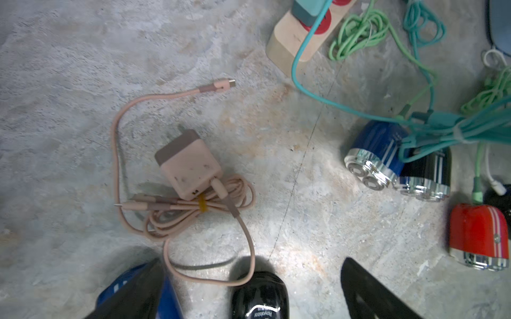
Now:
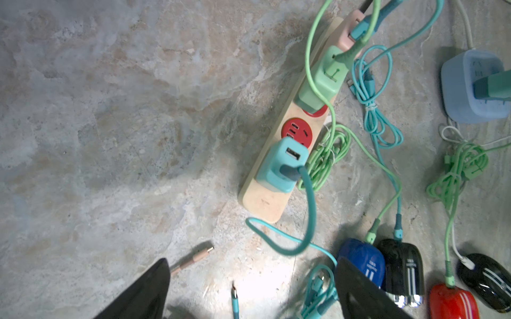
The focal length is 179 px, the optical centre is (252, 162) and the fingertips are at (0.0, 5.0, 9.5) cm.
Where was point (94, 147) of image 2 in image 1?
out of view
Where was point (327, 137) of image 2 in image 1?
[364, 12]
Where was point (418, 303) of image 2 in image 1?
[442, 195]
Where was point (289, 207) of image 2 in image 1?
[315, 75]
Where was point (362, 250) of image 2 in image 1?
[386, 126]
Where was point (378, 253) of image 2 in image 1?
[404, 129]
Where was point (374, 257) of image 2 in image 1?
[400, 130]
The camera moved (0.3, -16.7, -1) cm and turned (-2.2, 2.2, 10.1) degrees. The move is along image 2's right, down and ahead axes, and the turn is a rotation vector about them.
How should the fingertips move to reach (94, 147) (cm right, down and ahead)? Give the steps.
Match in image 1: out of view, so can't triangulate
Depth ≈ 18.4 cm
Right of the camera ≈ -16.3 cm
Down from the camera ≈ -1.4 cm
Offset = (right, down, depth) - fingertips = (-16.3, -1.4, 18.4) - (0.0, 5.0, 9.5) = (-16.3, -6.4, 8.9) cm
Would the fingertips close on that exact spot? no
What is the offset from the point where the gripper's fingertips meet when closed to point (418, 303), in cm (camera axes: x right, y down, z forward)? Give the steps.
Match in image 1: (442, 195)
Lens distortion: small
Corrected for the turn = (442, 195) rotated by (2.2, -2.2, -10.1) degrees = (430, 155)
Disparity in y = 155 - 303 = -148 px
Pixels from centre = 155 - 162 = -7 px
Depth = (focal length * move down - pixels from centre * move ahead) / disparity = (179 * (-16.7) - (-7) * (-1)) / (-148) = (-2989.3 - 7) / (-148) = -2996.3 / (-148) = 20.2 cm
Right of the camera ≈ 18.9 cm
Down from the camera ≈ 15.0 cm
Offset = (right, down, depth) - fingertips = (18.9, 15.0, 20.2) - (0.0, 5.0, 9.5) = (18.9, 10.0, 10.7) cm
Would the fingertips close on that exact spot? no
